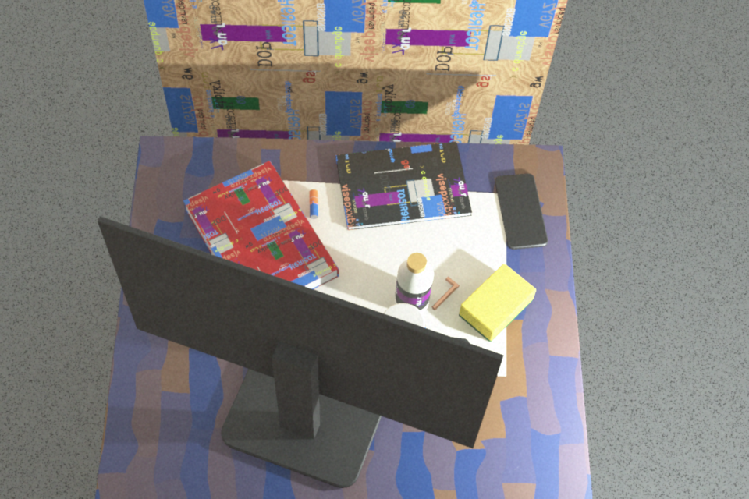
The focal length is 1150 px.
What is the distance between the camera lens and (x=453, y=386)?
1.435 metres

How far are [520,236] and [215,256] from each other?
693 millimetres

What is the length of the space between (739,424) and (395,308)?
1191 mm

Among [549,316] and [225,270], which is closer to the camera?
[225,270]

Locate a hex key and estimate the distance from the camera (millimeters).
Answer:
(446, 294), 1855 millimeters

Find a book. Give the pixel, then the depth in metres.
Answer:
(261, 228), 1.878 metres

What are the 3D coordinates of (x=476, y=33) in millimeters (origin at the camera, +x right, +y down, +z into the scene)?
(189, -402, 2130)

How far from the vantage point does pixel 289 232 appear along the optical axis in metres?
1.876

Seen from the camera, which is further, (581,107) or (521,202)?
(581,107)

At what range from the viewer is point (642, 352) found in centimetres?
260.9

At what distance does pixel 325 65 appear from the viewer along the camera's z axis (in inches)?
87.32

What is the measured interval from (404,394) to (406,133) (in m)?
1.006

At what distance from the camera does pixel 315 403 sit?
1625 mm

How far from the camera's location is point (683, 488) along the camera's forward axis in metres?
2.461

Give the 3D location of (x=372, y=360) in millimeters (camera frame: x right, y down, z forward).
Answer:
(-2, 141, 1457)

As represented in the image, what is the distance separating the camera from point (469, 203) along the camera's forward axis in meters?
1.933

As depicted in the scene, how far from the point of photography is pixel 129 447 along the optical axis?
1.727 metres

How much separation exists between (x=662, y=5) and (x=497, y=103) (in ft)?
3.290

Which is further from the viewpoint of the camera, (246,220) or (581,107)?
(581,107)
